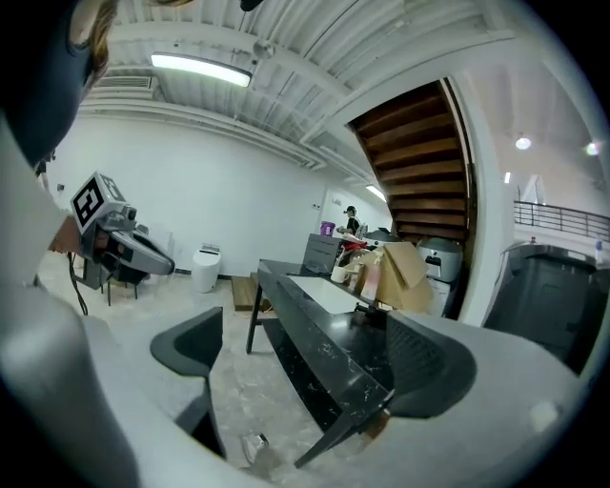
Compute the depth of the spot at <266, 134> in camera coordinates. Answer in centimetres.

It's about 198 centimetres away.

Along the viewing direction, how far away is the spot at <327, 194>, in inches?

127 inches or so.

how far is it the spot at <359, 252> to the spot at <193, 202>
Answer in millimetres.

That's roughly 2586 millimetres.

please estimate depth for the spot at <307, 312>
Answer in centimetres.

The camera is 45 centimetres from the spot at <307, 312>.

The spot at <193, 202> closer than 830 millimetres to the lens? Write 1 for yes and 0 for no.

0

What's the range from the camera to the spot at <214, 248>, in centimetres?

I'd say 226 centimetres.

